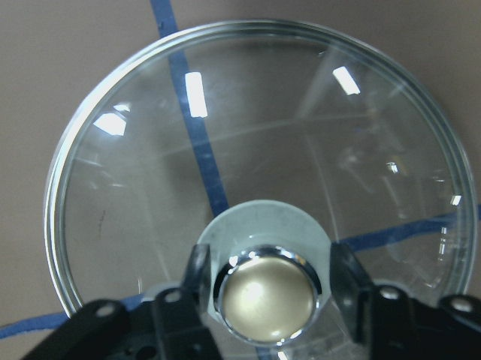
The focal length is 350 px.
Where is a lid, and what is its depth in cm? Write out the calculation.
Position in the image: (229, 114)
Endpoints: (50, 170), (465, 159)
Size in the image = sqrt((465 - 50)^2 + (170 - 159)^2) = 415 px
Actual size: about 23.4 cm
Distance from the camera = focal length * actual size / size in the image = 350 * 23.4 / 415 = 19.7 cm
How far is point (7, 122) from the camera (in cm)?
19.4
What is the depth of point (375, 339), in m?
0.082
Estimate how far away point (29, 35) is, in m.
0.185
